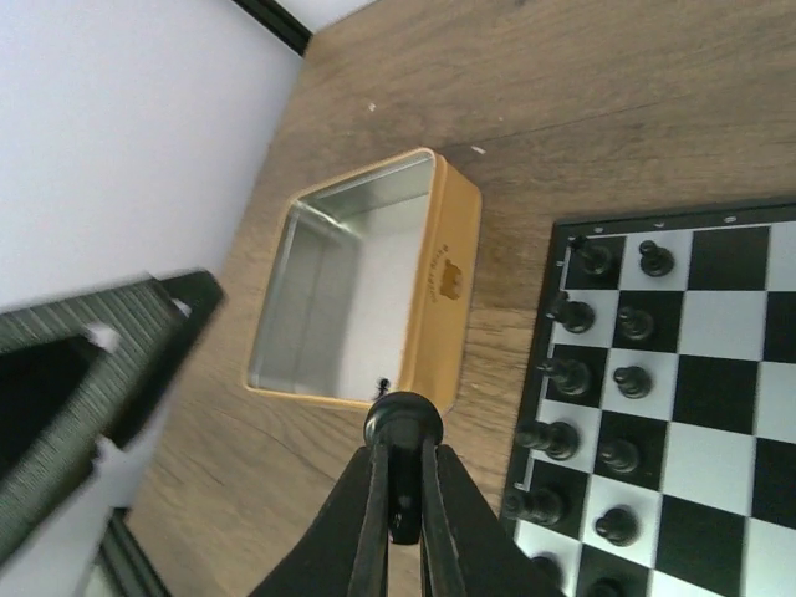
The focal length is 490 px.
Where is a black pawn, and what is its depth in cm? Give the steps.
Position in the image: (656, 258)
Opposite edges: (641, 258), (673, 258)
Size in the image = 673 - 641 = 32 px
Physical size ≈ 1.5 cm
Depth = focal length · physical size / size in the image = 490 · 1.5 / 32 = 23.0 cm
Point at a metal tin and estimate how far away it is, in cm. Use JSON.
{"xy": [366, 304], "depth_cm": 41.7}
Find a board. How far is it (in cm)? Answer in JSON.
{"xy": [709, 491], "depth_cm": 20.0}
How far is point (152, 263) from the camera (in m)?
0.648
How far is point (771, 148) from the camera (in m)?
0.242
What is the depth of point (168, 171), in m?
0.650
